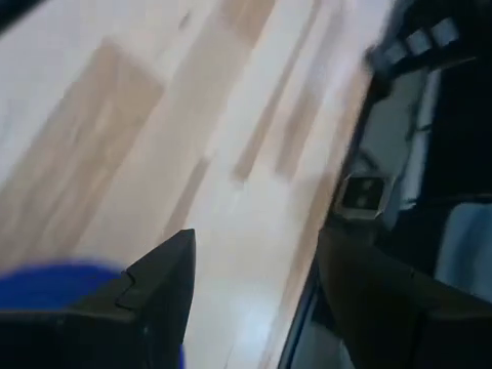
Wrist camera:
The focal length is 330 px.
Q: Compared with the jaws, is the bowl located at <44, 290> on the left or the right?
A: left
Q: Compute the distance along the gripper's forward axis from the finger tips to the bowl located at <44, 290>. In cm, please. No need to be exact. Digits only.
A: 5
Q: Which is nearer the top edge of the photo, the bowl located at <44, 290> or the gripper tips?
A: the gripper tips
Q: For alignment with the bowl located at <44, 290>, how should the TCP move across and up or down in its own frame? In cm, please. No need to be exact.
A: 11 left, 6 down
